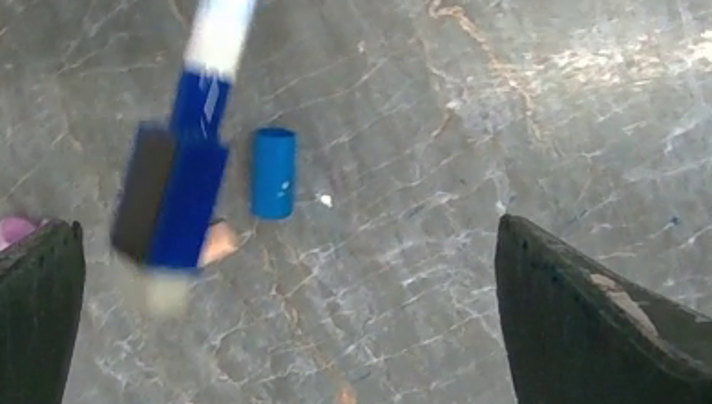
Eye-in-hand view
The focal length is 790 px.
> Quick one: the point at x=247, y=192 nearer the lens than the point at x=526, y=350? Write 1 for yes and 0 for no.
0
> I'd like the distance from the camera to the point at x=340, y=64. Measure in centimeters. Say it as you would aloud.
twenty-eight centimetres
> Looking at this photo, what's the depth of the point at x=698, y=233? Measure in centimeters. Say it as you would aloud.
thirty centimetres
> From the camera's point of view, which is nearer: the point at x=530, y=390 or the point at x=395, y=242?
the point at x=530, y=390
> how far away is the point at x=526, y=350 from the point at x=395, y=242
Measure in centimeters. Say it as you would aloud.
seventeen centimetres
> For this image, determine the depth of the point at x=282, y=101. Measure in centimeters. Say it as you would aloud.
twenty-eight centimetres
